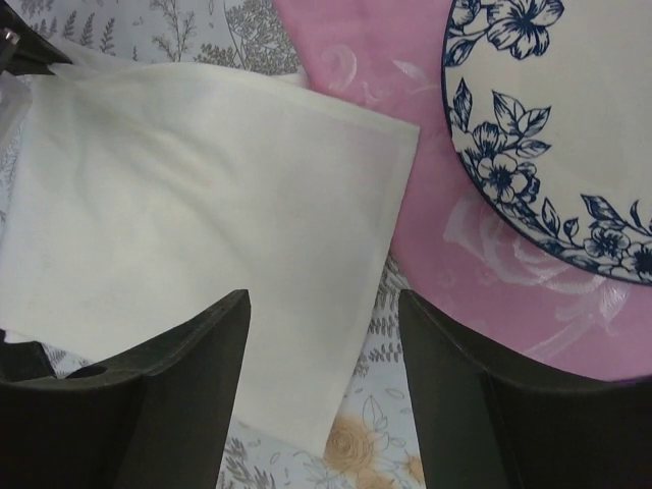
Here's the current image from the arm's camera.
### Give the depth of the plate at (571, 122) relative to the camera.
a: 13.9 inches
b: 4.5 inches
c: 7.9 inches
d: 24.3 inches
c

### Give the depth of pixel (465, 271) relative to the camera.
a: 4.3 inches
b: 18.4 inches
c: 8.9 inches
c

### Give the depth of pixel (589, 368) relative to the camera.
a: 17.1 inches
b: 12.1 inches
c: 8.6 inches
c

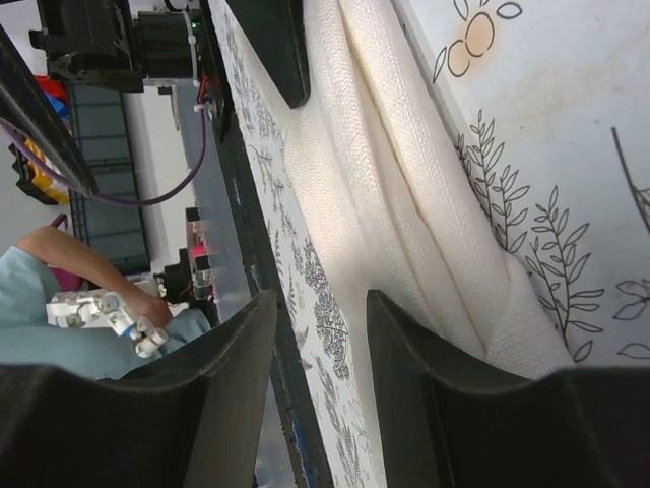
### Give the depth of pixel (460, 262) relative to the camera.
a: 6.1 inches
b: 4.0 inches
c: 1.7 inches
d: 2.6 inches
b

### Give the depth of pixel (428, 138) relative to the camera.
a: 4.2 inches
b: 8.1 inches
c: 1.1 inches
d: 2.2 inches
a

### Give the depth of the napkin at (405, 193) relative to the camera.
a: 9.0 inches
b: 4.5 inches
b

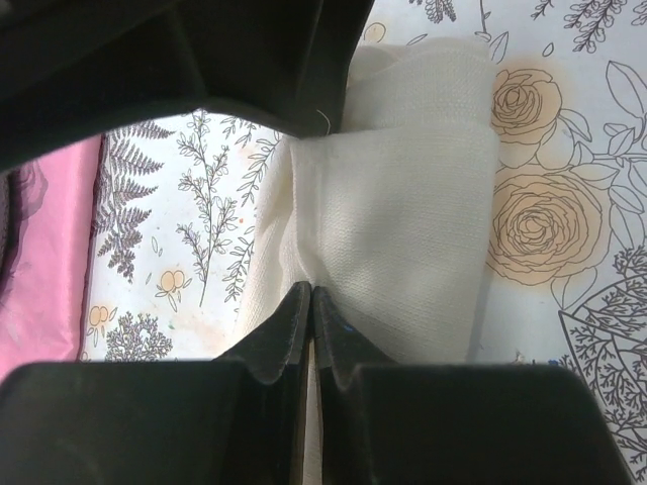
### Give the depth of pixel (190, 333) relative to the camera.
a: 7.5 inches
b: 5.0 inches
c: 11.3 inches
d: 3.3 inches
a

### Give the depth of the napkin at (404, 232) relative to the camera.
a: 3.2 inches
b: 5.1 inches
b

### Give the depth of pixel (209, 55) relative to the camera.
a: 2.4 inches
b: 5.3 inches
a

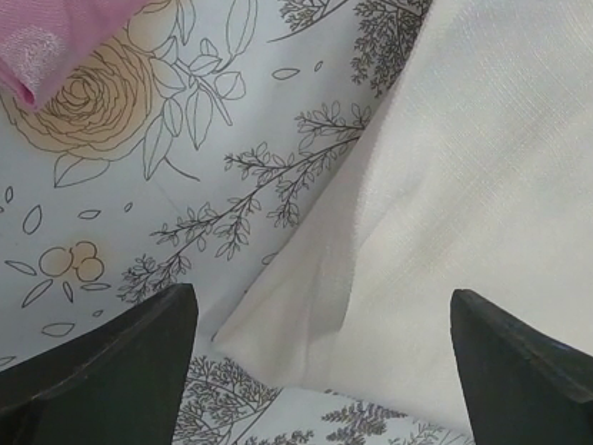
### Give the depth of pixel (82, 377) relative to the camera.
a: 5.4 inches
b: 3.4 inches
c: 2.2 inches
b

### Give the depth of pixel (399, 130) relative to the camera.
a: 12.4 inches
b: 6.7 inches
b

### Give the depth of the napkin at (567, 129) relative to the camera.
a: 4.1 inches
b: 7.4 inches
b

